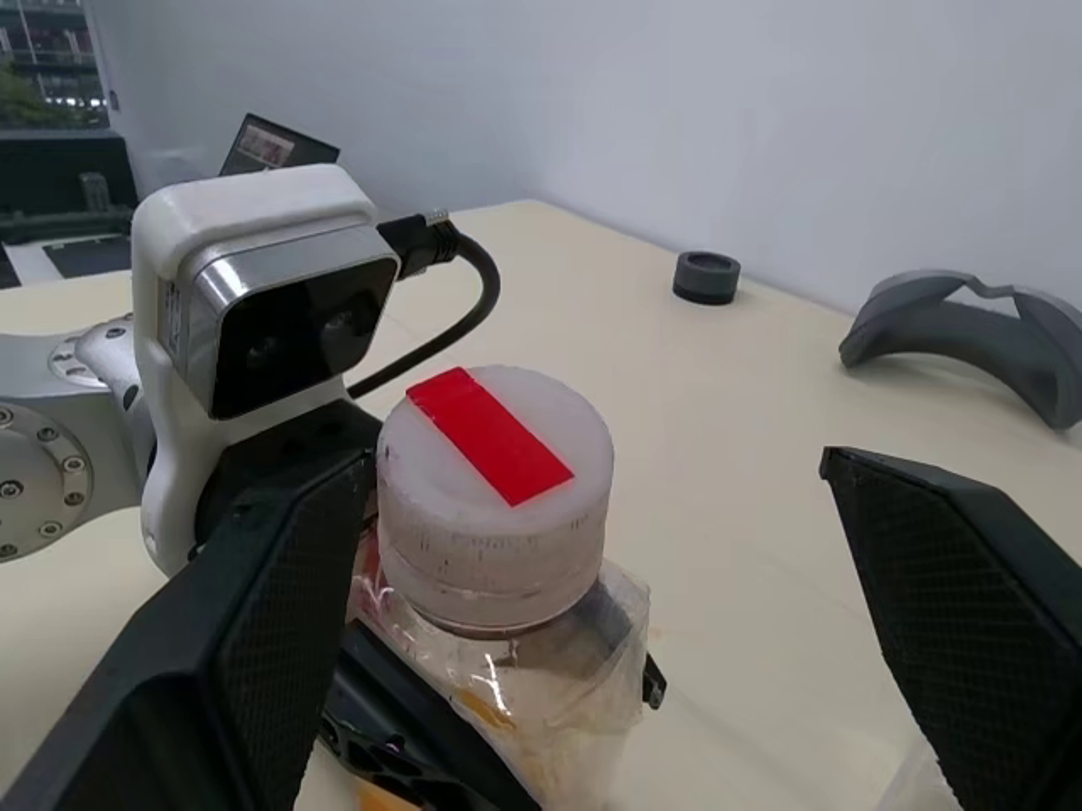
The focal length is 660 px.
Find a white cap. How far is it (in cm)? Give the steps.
Location: (482, 565)
Endpoints: (379, 500), (607, 500)
Apparent size = 607 - 379 = 228 px
Actual size ≈ 3.6 cm
Depth = focal length · actual size / apparent size = 660 · 3.6 / 228 = 10.4 cm
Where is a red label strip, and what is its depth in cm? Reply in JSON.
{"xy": [513, 460], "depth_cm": 10.5}
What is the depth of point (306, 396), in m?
0.168
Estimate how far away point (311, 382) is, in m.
0.159
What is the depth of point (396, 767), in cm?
11.4
